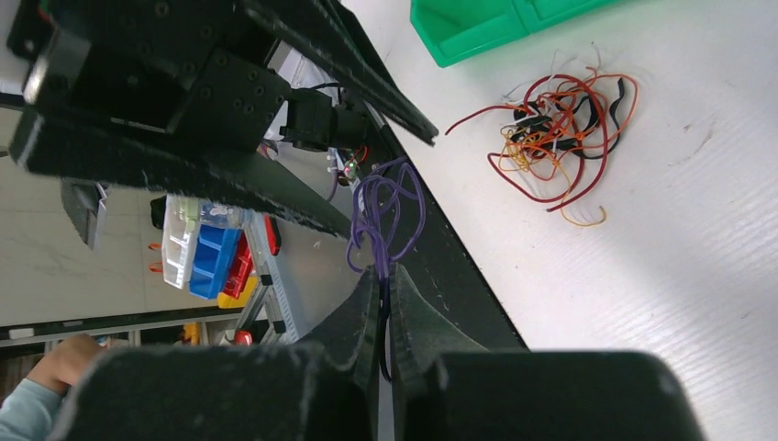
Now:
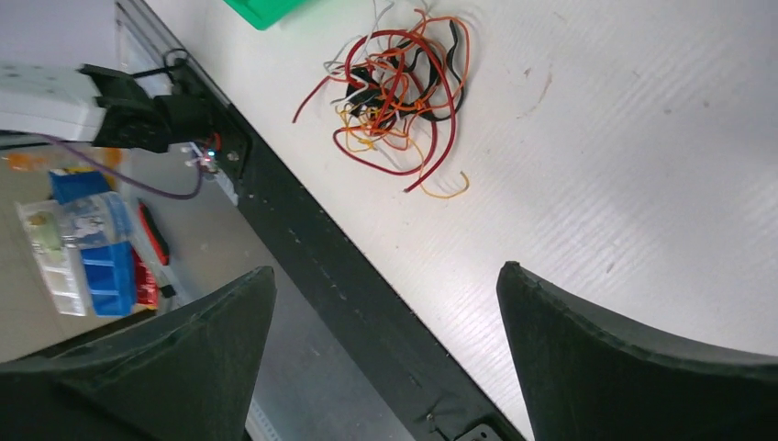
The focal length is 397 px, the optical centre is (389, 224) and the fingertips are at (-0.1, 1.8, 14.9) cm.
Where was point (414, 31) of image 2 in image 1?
[584, 82]
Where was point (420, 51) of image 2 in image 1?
[585, 99]
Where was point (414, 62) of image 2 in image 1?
[578, 107]
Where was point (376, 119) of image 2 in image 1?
[539, 141]
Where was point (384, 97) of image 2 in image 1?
[551, 124]
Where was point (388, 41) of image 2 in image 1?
[558, 87]
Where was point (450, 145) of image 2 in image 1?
[596, 181]
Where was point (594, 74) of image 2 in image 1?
[756, 135]
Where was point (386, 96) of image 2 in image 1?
[554, 124]
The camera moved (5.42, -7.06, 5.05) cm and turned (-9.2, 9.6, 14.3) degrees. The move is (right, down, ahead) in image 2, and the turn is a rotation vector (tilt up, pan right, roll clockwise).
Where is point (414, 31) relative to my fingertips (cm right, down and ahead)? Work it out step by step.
Match in image 1: (584, 82)
Lens distortion: small
Corrected for the turn = (584, 82) rotated by (9.2, -9.6, -14.3) degrees = (471, -21)
Shift in x = 471 − 414 = 57 px
Pixels from centre = 471 − 389 = 82 px
Depth = (focal length × move right − pixels from centre × move ahead) / shift = (397 × 5.42 − 82 × 5.05) / 57 = (2151.74 − 414.1) / 57 = 1737.64 / 57 = 30.5 cm
Right of the camera = (x − centre x) × depth / focal length = (414 − 389) × 30.5 / 397 = 1.9 cm
Down from the camera = (y − centre y) × depth / focal length = (31 − 224) × 30.5 / 397 = -14.8 cm
From the fingertips = (right, down, depth) − fingertips = (1.9, -14.8, 30.5) − (-0.1, 1.8, 14.9) = (2.0, -16.6, 15.6) cm
Between the fingers? no
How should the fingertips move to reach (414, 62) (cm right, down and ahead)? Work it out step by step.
Match in image 1: (578, 107)
Lens distortion: small
Corrected for the turn = (578, 107) rotated by (9.2, -9.6, -14.3) degrees = (470, 7)
Shift in x = 470 − 414 = 56 px
Pixels from centre = 470 − 389 = 81 px
Depth = (focal length × move right − pixels from centre × move ahead) / shift = (397 × 5.42 − 81 × 5.05) / 56 = (2151.74 − 409.05) / 56 = 1742.69 / 56 = 31.1 cm
Right of the camera = (x − centre x) × depth / focal length = (414 − 389) × 31.1 / 397 = 2.0 cm
Down from the camera = (y − centre y) × depth / focal length = (62 − 224) × 31.1 / 397 = -12.7 cm
From the fingertips = (right, down, depth) − fingertips = (2.0, -12.7, 31.1) − (-0.1, 1.8, 14.9) = (2.1, -14.5, 16.2) cm
Between the fingers? no
